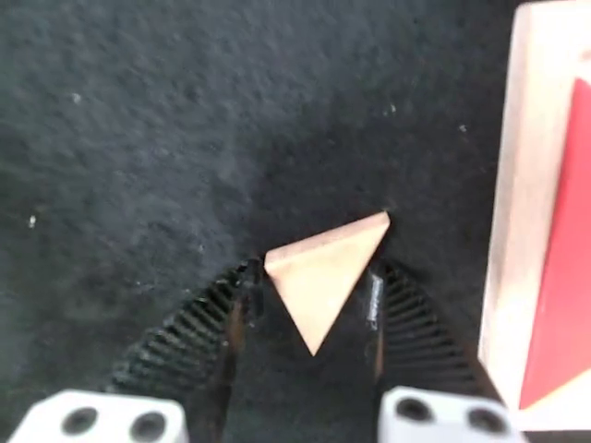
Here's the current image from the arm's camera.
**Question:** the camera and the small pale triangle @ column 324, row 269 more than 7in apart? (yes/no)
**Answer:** no

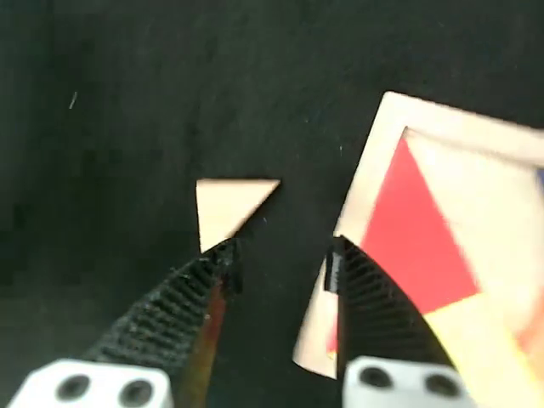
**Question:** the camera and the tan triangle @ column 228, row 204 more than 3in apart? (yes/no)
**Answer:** yes

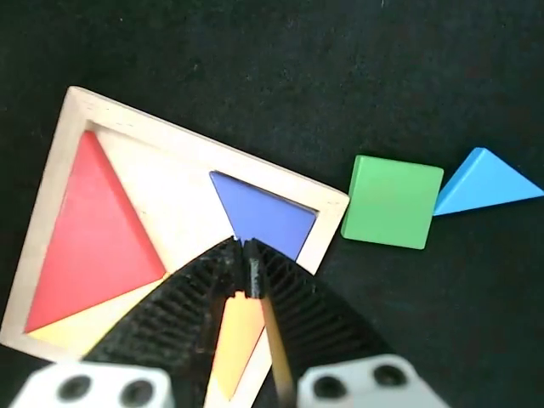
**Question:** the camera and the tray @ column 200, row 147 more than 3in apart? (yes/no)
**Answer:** yes

